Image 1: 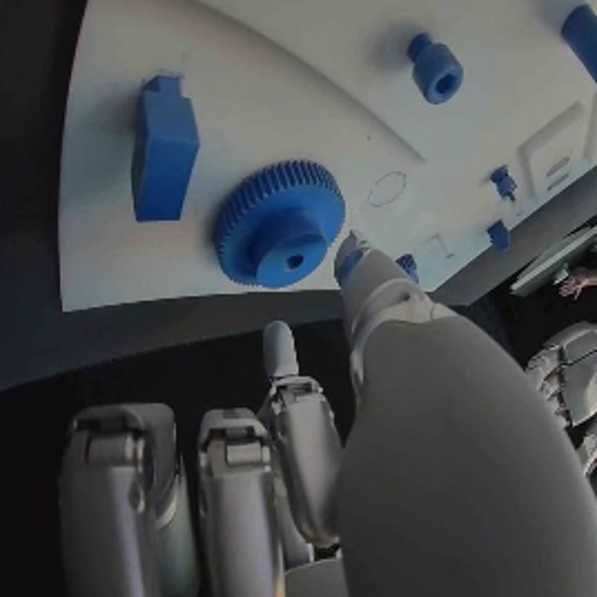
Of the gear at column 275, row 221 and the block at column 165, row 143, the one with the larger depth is the gear.
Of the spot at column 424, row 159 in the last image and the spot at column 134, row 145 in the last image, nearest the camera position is the spot at column 134, row 145 in the last image.
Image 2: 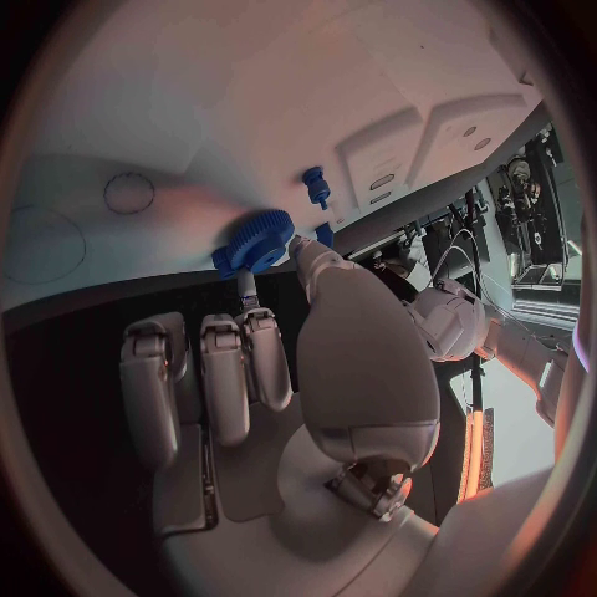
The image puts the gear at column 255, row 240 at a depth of 12.4 cm.
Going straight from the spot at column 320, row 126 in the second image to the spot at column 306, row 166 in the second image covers 2.8 cm.
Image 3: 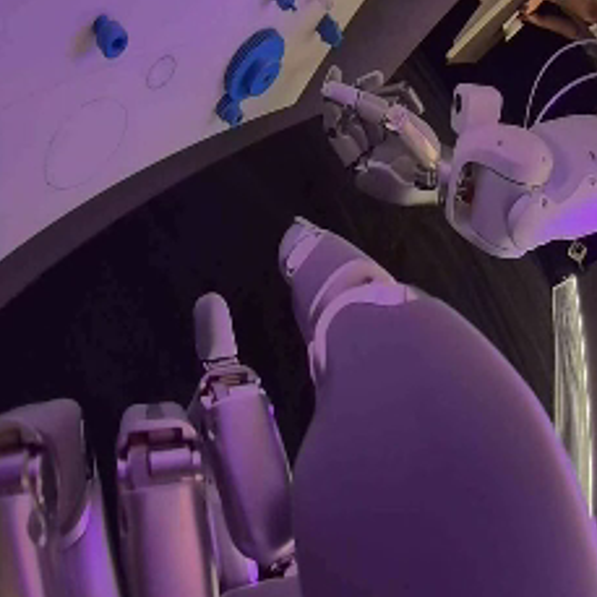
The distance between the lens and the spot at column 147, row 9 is 16.5 cm.
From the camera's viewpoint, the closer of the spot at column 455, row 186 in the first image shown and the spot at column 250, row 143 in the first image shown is the spot at column 250, row 143 in the first image shown.
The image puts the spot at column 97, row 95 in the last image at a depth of 18.4 cm.
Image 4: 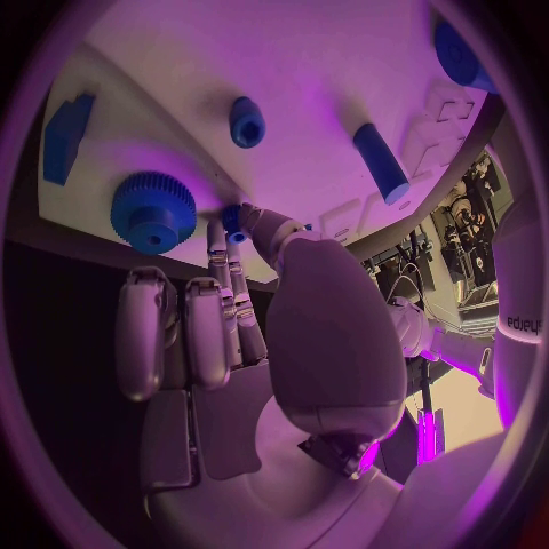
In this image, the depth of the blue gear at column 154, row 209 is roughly 7.6 cm.
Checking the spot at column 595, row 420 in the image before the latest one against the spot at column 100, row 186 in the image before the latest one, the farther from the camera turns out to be the spot at column 595, row 420 in the image before the latest one.
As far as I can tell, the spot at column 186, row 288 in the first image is 16.0 cm from the camera.
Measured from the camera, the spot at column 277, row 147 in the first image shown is 11.5 cm away.
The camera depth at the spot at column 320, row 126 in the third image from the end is 6.5 cm.
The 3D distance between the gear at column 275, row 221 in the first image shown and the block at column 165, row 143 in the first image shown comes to 6.3 cm.
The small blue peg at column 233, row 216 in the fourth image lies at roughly 12.1 cm from the camera.
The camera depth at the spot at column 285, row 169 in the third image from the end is 8.9 cm.
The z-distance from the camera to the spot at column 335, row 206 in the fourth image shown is 16.8 cm.
